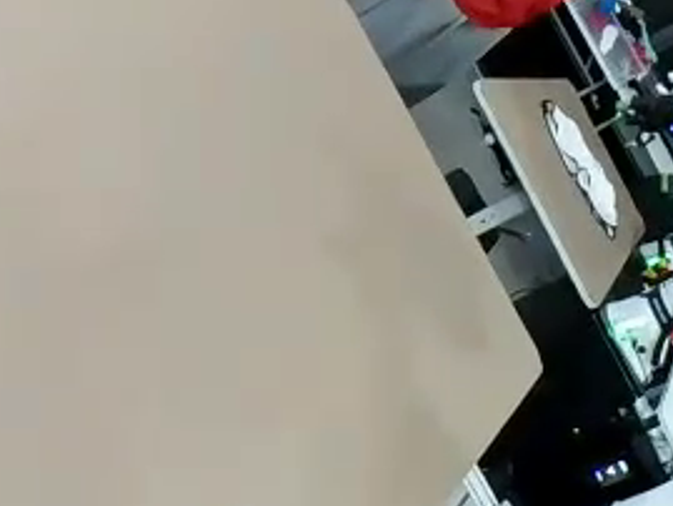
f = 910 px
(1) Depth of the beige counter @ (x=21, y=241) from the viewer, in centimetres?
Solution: Its depth is about 55.0 cm.
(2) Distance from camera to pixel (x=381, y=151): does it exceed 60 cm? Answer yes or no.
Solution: yes
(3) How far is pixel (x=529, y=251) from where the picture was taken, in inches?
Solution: 82.9 in from the camera.
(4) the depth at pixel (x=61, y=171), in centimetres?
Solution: Roughly 60.9 cm.
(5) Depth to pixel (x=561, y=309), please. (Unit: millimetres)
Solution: Around 2054 mm.
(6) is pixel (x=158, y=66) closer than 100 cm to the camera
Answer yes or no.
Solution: yes
